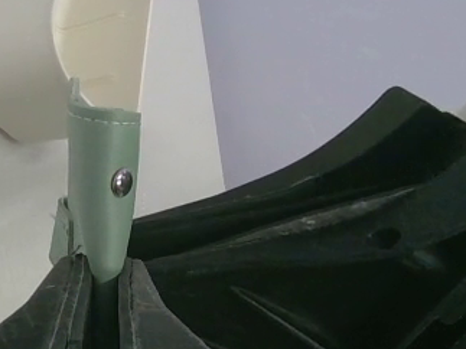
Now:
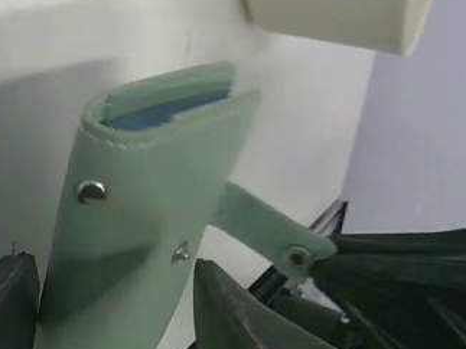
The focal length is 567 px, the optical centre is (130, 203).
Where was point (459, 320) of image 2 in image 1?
moved
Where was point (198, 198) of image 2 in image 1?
moved
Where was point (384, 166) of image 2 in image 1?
hidden
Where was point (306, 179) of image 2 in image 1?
hidden
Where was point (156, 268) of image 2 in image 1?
moved
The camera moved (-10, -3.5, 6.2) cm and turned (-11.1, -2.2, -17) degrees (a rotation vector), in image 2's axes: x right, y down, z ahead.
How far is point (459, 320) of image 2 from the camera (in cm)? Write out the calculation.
Match in image 1: it moved, so can't triangulate
Estimated depth ≈ 18.8 cm
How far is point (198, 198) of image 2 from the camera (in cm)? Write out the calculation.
Match in image 1: it moved, so can't triangulate
Estimated depth ≈ 16.0 cm
